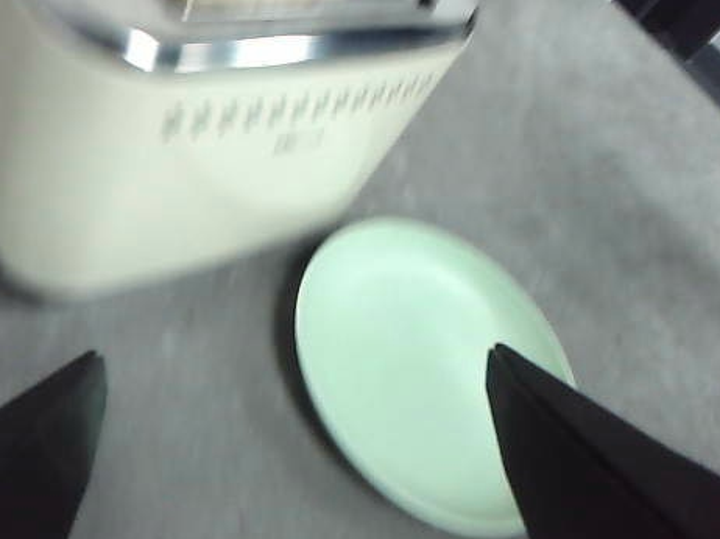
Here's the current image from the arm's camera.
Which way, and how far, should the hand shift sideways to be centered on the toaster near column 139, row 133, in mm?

66 to the left

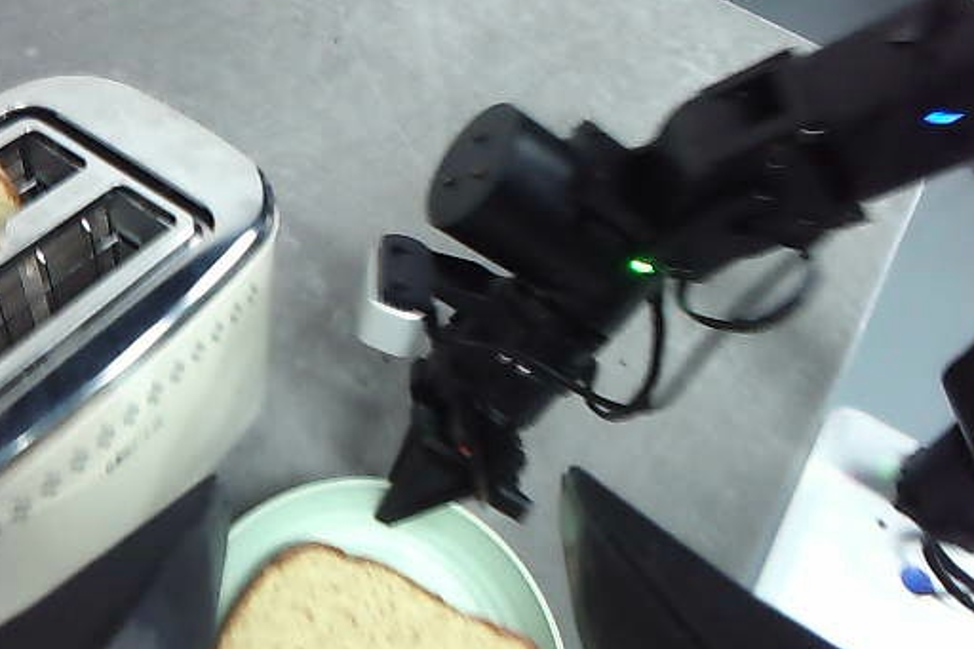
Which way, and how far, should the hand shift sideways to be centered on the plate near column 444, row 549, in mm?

26 to the right

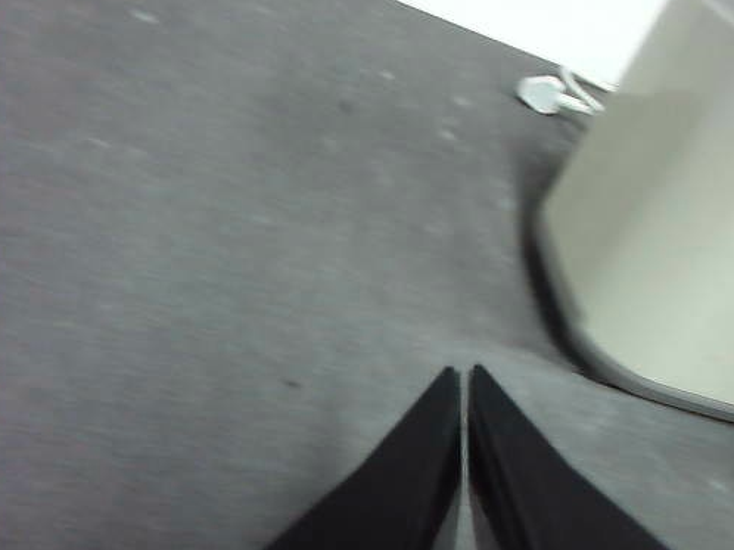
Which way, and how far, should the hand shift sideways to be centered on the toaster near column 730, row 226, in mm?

107 to the right

